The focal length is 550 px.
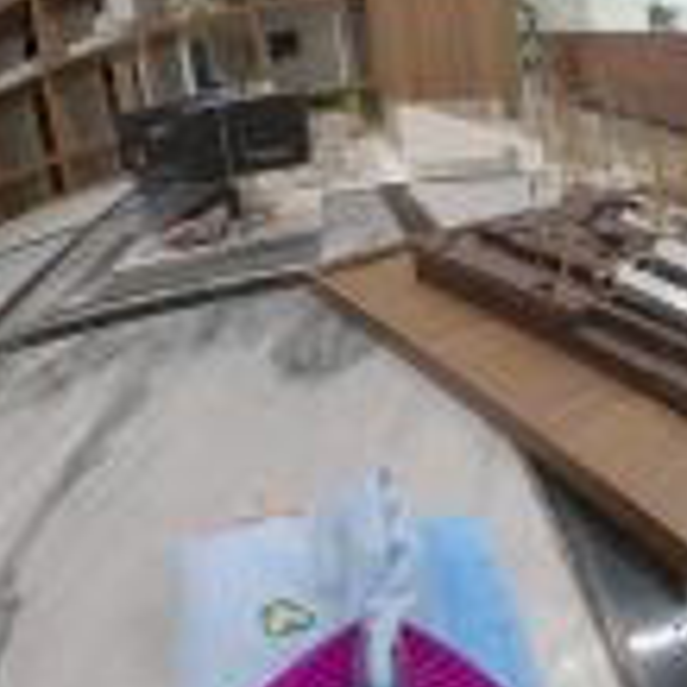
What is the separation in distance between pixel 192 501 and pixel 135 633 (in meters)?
0.091

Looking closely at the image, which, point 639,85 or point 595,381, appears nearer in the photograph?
point 595,381

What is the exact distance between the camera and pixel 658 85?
181.13 inches

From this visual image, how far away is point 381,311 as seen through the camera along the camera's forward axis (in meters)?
0.463

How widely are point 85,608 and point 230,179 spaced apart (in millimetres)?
526

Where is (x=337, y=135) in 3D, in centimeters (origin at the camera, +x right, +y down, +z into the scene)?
(-1.7, -46.4, 116.4)

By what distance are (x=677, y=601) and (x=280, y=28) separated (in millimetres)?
7081

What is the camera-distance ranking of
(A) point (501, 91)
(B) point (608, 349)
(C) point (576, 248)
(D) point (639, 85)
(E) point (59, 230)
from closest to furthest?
(B) point (608, 349) < (C) point (576, 248) < (E) point (59, 230) < (A) point (501, 91) < (D) point (639, 85)

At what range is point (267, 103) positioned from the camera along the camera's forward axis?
23.81 inches

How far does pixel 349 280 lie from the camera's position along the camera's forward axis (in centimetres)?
53.0

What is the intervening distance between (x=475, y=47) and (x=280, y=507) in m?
2.635

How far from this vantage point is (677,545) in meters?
0.201

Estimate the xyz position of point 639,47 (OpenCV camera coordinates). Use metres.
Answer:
(3.084, -3.326, 4.647)

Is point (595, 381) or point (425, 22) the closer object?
point (595, 381)

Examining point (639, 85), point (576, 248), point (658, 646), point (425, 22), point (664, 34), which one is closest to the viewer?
point (658, 646)

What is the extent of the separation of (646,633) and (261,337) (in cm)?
36.8

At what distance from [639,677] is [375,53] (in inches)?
103.41

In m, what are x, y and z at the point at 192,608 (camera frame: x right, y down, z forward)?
(-0.062, 0.103, 0.195)

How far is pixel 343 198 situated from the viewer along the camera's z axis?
86.2 cm

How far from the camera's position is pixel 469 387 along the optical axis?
0.333 meters

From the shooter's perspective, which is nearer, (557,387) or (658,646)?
(658,646)

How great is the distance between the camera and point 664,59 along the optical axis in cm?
436.9

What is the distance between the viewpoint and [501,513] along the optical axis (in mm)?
259
